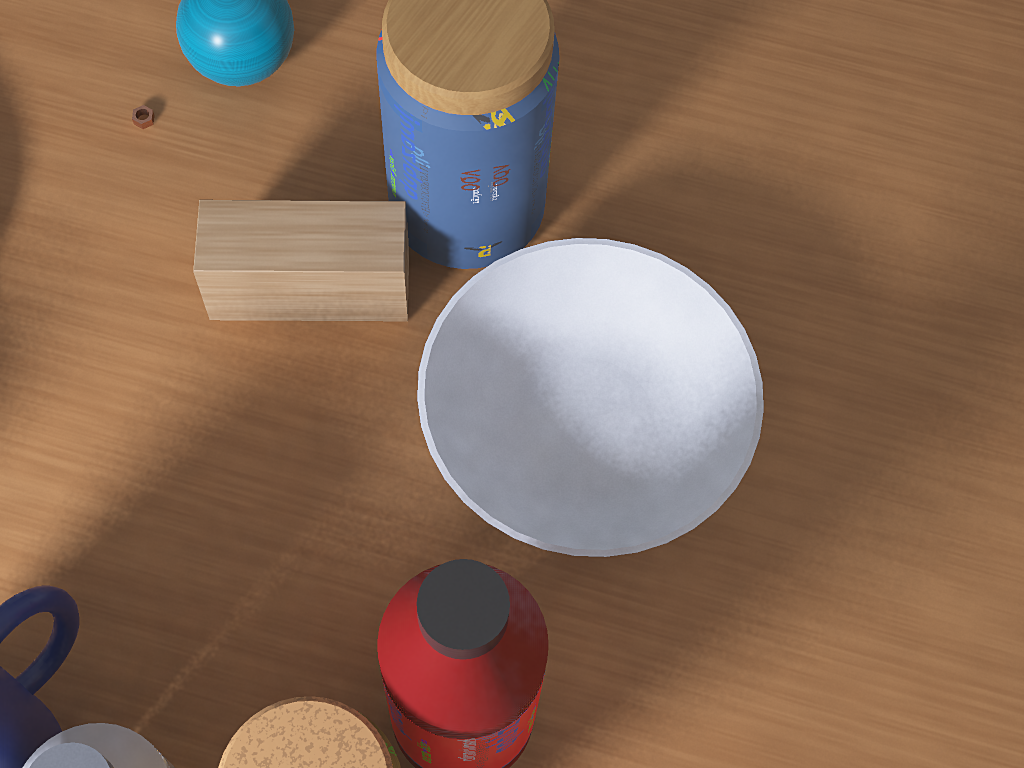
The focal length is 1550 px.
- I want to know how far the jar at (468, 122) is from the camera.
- about 0.622m
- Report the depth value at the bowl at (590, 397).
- about 0.709m
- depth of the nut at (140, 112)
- about 0.765m
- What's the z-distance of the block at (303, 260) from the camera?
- about 0.681m
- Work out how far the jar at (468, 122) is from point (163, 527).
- about 0.225m
